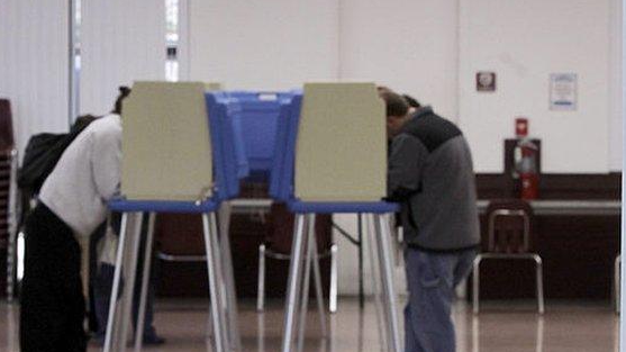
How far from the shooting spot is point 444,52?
23.2m

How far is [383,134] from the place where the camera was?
13.2 meters

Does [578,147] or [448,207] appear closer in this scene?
[448,207]

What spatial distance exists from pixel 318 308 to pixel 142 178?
23.1 feet

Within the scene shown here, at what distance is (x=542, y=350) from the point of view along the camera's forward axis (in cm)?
1795

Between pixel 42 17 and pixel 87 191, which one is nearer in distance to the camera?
pixel 87 191

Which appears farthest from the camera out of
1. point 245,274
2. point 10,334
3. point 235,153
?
point 245,274

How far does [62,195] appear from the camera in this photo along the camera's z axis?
13587mm

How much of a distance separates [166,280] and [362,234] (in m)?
1.46

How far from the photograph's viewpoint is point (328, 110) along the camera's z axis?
13.2 metres

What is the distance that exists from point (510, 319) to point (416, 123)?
272 inches

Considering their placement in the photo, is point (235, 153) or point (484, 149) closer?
point (235, 153)

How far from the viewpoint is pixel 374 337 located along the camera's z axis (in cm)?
1900

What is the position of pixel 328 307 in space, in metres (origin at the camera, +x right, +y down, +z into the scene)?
(0.11, 0.92, 22.10)

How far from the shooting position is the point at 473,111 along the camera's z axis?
2302cm

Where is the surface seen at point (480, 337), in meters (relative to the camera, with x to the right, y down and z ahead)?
(1.01, 0.98, 18.97)

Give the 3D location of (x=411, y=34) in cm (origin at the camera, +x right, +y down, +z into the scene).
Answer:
(73, -104, 2312)

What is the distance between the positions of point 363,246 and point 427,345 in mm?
8511

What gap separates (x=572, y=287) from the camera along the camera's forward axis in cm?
2268

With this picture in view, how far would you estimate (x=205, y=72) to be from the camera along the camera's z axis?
22955 mm

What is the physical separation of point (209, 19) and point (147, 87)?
9.62m

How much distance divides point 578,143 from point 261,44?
243 centimetres

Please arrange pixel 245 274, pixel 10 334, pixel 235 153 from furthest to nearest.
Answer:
pixel 245 274, pixel 10 334, pixel 235 153
